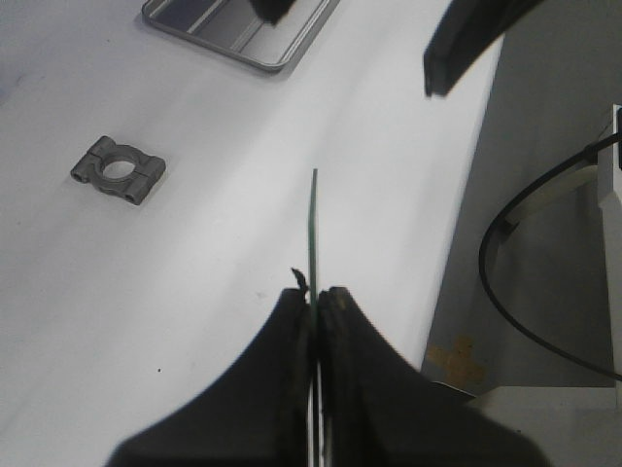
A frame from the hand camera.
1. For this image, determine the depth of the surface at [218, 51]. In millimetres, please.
Maybe 433 millimetres.
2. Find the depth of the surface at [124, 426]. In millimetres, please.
Depth: 262 millimetres.
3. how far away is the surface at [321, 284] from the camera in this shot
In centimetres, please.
The depth is 32.4 centimetres.
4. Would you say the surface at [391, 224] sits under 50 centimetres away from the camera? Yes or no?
yes
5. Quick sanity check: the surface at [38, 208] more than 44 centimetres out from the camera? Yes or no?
no
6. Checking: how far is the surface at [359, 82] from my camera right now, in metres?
The surface at [359, 82] sits about 0.441 metres away.
